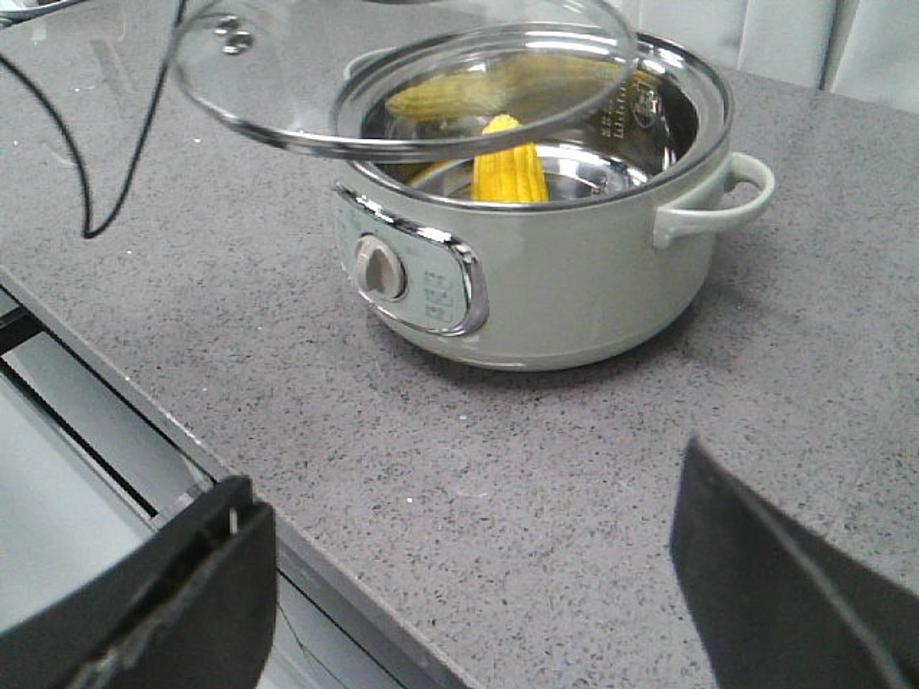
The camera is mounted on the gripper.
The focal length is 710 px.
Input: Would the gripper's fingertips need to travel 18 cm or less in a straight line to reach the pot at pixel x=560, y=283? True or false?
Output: False.
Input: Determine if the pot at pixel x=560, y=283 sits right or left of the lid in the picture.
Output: Right.
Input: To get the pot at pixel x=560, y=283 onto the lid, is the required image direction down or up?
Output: Up.
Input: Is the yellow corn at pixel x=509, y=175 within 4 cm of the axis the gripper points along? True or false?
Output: True.
